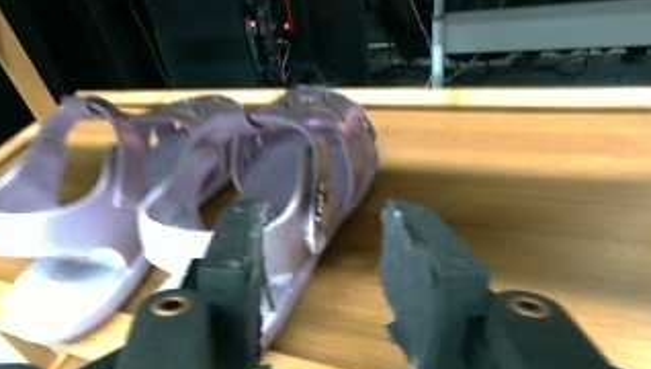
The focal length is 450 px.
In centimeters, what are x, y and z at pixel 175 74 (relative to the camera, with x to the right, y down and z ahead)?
(-57.5, -41.7, 166.8)

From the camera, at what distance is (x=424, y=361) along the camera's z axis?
0.267 ft

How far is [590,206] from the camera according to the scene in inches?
8.10

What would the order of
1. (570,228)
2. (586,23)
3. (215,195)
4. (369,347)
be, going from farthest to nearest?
(586,23)
(215,195)
(570,228)
(369,347)

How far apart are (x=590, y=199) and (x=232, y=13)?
1.56 m

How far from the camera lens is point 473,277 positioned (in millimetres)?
75

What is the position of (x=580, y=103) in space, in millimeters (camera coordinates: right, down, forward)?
(142, -45, 266)

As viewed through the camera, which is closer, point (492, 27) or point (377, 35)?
point (492, 27)

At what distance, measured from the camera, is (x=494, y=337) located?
0.224ft

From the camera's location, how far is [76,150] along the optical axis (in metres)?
0.32

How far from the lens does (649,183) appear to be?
0.693 ft

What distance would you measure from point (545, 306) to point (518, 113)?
223 millimetres

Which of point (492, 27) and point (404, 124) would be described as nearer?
point (404, 124)

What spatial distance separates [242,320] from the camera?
0.243 feet

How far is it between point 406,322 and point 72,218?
131 millimetres

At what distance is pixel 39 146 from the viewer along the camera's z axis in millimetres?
199

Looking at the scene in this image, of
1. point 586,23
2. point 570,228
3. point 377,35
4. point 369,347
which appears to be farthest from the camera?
point 377,35

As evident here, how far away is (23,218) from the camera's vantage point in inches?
5.87

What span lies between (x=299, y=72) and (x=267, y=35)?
23.3cm

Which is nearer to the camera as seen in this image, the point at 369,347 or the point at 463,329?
the point at 463,329

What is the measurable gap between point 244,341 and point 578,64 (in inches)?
87.89

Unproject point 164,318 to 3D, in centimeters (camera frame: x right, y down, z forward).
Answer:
(-2.4, 2.0, 6.4)

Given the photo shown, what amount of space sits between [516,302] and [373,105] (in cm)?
24.2
